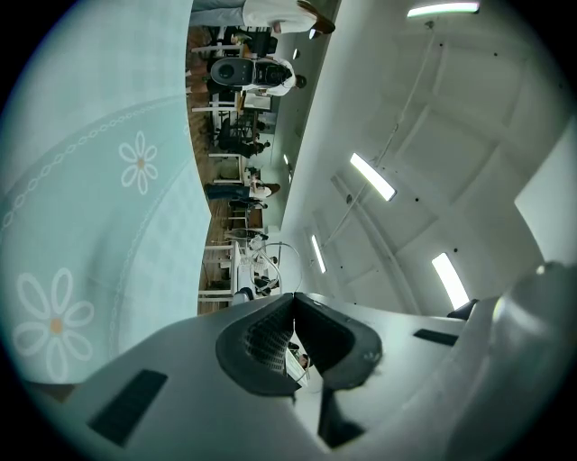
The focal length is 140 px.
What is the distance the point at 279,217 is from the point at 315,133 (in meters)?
3.177

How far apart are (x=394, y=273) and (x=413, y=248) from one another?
2.105 feet

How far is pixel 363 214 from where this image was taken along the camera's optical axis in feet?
9.612

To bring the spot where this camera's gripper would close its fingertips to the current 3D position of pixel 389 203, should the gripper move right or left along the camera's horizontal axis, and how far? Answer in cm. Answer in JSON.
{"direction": "right", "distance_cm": 203.4}

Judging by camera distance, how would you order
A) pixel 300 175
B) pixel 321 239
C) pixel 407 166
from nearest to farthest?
pixel 407 166 < pixel 300 175 < pixel 321 239

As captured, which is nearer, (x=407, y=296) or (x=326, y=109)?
(x=407, y=296)

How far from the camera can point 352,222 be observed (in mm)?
3535

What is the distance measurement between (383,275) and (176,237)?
3.497 metres

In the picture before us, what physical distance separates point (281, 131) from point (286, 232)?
4.554 metres

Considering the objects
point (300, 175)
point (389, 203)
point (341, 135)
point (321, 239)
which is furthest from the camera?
point (321, 239)

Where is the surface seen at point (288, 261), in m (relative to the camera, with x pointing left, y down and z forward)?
(0.088, 1.214, 4.877)

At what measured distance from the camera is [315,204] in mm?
4985

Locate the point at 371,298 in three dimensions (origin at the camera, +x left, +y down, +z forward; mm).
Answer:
(-2028, 1773, 2917)

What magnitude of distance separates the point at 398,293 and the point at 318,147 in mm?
3944

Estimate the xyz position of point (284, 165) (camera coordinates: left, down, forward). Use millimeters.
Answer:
(319, -2925, 5930)

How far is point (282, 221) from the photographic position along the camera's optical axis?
5.237 meters

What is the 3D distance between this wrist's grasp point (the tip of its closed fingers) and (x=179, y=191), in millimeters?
590

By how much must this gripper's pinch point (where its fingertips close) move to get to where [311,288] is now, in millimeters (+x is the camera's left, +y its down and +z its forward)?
(-751, 2225, 4746)

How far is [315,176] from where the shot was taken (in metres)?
4.011

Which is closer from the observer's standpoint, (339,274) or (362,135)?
(362,135)

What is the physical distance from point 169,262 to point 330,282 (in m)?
4.847

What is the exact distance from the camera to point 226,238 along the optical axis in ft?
12.806

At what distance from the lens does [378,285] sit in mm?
2771

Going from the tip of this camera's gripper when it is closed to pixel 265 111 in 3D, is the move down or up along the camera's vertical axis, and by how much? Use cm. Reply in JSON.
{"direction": "up", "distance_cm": 179.6}

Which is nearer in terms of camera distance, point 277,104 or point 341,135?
point 341,135

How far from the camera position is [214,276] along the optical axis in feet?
9.205

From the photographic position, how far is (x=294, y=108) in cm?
462.9
